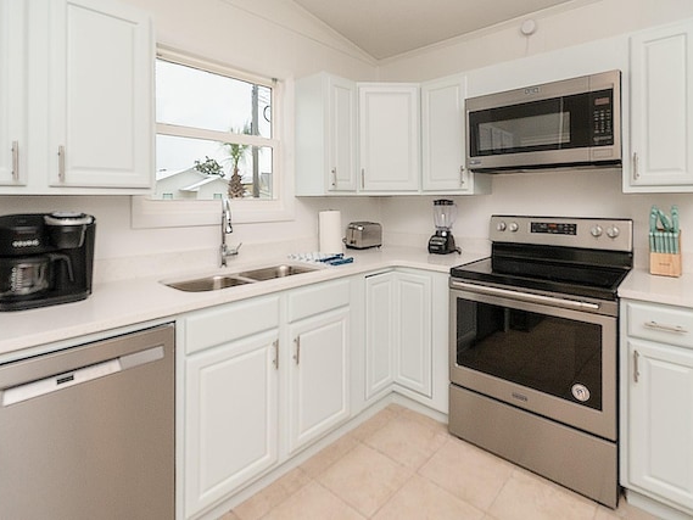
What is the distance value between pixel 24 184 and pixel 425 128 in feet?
7.03

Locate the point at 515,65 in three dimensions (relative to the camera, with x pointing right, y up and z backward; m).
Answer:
(0.96, 1.10, -2.27)

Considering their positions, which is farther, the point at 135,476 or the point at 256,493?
the point at 256,493

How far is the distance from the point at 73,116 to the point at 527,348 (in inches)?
84.5

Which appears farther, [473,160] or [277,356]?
[473,160]

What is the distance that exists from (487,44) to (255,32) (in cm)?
154

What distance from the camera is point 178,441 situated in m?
1.53

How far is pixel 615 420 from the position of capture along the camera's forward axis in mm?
1692

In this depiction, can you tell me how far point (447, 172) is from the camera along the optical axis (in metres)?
2.60

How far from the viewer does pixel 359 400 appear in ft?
7.71

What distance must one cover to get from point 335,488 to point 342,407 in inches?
16.9

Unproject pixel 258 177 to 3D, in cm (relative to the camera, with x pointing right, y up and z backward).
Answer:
(-57, 54, -266)

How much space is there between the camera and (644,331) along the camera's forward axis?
1615 mm

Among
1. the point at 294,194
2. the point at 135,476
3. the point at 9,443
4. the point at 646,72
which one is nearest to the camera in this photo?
the point at 9,443

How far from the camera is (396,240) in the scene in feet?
10.9

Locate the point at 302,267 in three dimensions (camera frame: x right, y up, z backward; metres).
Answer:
(-0.26, -0.04, -2.42)

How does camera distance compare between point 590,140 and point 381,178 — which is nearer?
point 590,140

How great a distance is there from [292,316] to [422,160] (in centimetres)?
144

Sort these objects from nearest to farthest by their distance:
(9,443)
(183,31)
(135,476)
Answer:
(9,443)
(135,476)
(183,31)

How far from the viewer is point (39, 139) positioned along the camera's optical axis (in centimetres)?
145

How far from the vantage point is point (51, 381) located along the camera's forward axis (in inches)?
48.1

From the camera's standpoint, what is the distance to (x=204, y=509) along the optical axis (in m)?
1.63

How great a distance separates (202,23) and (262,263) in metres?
1.35
